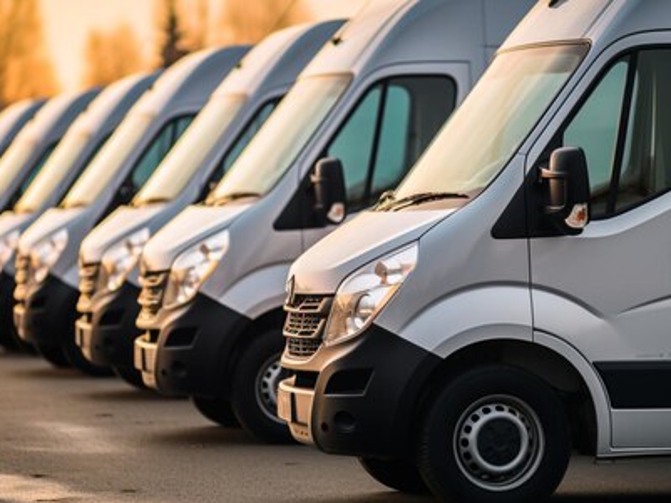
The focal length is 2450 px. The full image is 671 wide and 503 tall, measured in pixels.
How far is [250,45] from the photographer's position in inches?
820

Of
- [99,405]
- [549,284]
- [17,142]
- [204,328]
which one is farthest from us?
[17,142]

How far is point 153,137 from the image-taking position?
69.2 feet

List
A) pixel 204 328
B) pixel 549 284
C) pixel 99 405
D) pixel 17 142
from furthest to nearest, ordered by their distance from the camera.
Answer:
pixel 17 142, pixel 99 405, pixel 204 328, pixel 549 284

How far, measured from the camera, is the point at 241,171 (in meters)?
16.1

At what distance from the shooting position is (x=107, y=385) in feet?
68.3

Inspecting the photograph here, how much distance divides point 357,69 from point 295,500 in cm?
423

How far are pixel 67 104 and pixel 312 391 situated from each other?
53.9ft

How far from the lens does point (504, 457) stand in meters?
11.2

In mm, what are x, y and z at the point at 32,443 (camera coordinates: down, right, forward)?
(1211, -1905, 15401)

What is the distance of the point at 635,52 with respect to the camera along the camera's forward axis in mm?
11534

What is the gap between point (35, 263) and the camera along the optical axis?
2135 centimetres

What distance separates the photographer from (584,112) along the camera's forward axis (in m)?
11.5

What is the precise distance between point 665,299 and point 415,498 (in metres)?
1.71

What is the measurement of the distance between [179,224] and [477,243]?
5.14 meters

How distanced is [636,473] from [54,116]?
594 inches

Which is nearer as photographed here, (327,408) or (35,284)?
(327,408)

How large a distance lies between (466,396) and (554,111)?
1422 mm

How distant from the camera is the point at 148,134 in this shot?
21.1 meters

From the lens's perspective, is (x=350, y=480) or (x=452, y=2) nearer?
(x=350, y=480)

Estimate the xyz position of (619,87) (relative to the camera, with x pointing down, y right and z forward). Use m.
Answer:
(-0.77, 1.34, 11.50)

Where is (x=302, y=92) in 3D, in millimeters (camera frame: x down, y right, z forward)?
(-1054, -222, 16216)

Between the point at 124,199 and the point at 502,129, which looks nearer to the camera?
the point at 502,129
